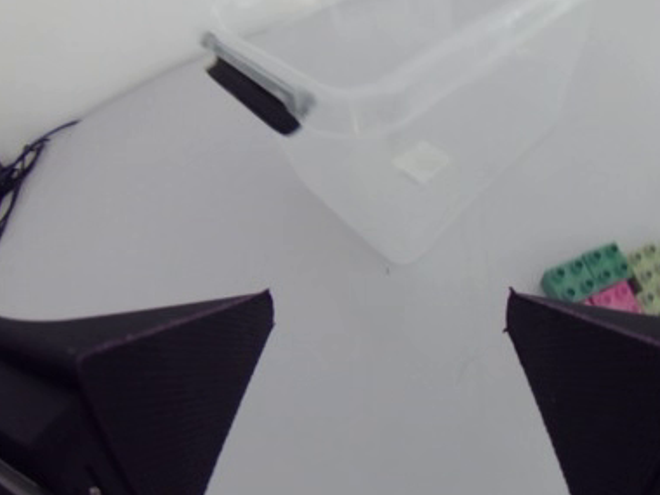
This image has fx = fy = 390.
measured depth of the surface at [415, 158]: 0.21 meters
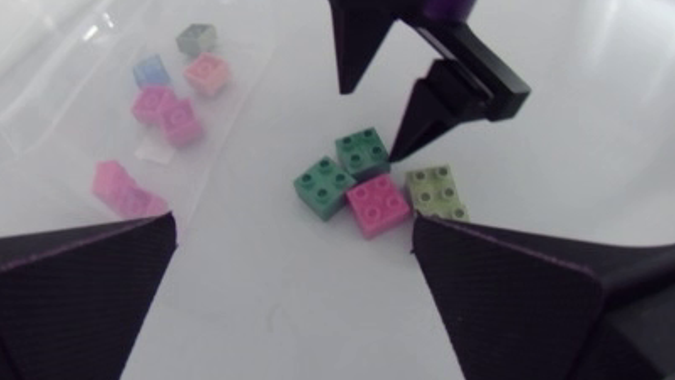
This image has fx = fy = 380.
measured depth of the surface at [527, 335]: 0.06 meters
